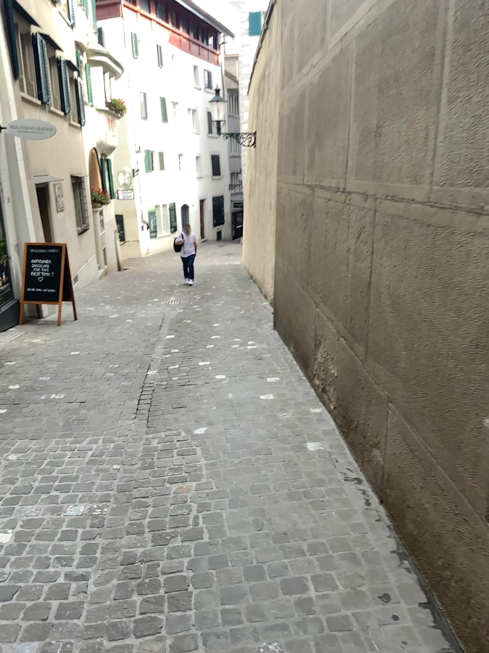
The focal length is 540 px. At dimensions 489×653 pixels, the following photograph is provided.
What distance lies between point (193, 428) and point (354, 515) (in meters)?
1.47

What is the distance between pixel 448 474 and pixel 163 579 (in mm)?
1212

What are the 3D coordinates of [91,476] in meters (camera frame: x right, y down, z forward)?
(-0.87, 0.90, 3.10)

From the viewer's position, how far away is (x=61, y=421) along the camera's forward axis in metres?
3.94

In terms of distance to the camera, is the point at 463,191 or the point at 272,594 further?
the point at 272,594

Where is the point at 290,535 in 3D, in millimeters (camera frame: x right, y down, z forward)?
(213, 979, 2461)

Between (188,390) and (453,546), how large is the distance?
9.91 feet

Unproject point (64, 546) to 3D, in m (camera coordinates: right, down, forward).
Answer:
(-0.82, 1.03, 2.46)

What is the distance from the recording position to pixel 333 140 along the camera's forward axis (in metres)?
3.50

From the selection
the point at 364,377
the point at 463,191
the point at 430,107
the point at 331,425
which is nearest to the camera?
the point at 463,191

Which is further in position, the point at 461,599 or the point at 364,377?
the point at 364,377

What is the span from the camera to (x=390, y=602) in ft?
6.62

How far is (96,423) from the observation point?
3.89m

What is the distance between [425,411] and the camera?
6.78ft

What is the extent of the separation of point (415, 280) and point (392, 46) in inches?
42.4

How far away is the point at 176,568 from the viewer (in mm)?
2277

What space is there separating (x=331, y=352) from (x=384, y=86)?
5.94 ft

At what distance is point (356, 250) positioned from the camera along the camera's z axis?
3.04m

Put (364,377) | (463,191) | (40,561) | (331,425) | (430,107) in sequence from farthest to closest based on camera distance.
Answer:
1. (331,425)
2. (364,377)
3. (40,561)
4. (430,107)
5. (463,191)

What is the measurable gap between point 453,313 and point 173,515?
1681mm

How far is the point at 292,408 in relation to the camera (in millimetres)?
4090

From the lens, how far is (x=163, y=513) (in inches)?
107

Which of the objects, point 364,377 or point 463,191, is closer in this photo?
point 463,191
